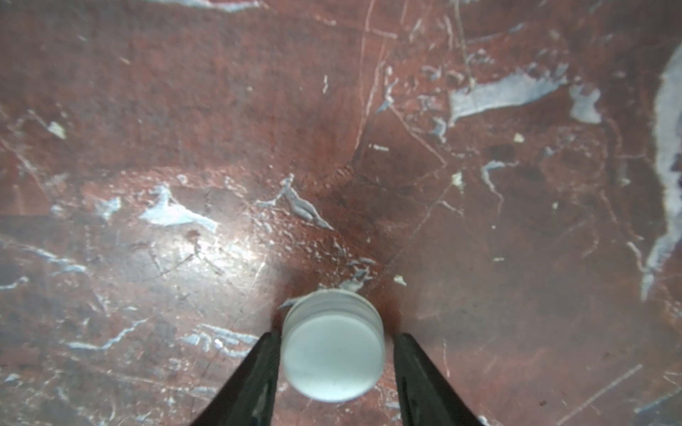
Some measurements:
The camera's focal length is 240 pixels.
Depth estimate for the point at (203, 37), please.
A. 0.115m B. 0.041m C. 0.069m
=> C.
Depth estimate for the point at (174, 186), please.
A. 0.044m B. 0.081m C. 0.024m
=> B.
Depth estimate for the point at (120, 212), please.
A. 0.048m B. 0.028m C. 0.083m D. 0.144m
=> C.
Depth estimate for the point at (363, 193), please.
A. 0.178m B. 0.083m C. 0.382m
=> B.
Depth estimate for the point at (550, 226), please.
A. 0.087m B. 0.048m
=> A.
